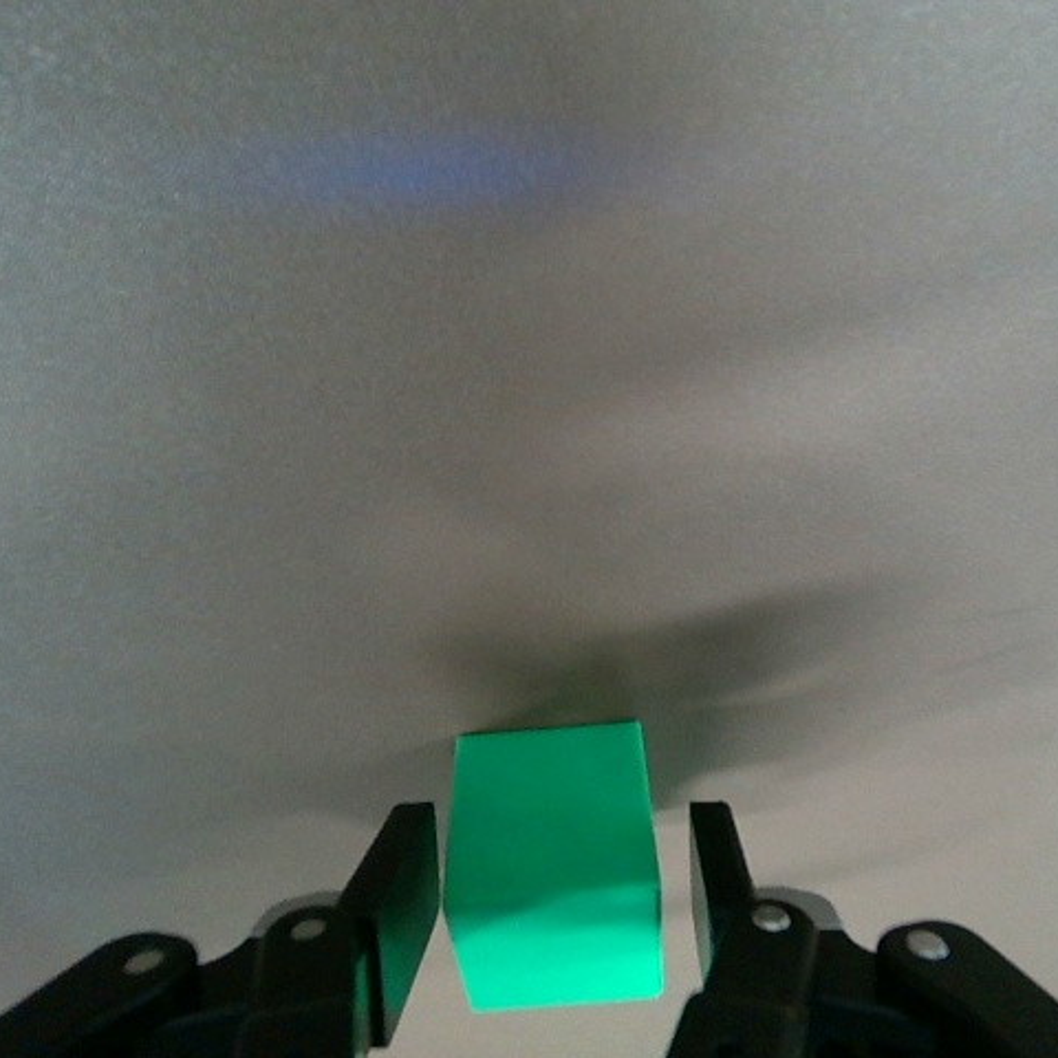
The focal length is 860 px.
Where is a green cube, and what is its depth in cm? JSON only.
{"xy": [554, 858], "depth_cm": 14.1}
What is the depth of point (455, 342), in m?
0.12
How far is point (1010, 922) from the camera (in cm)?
21.8
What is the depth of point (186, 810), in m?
0.17
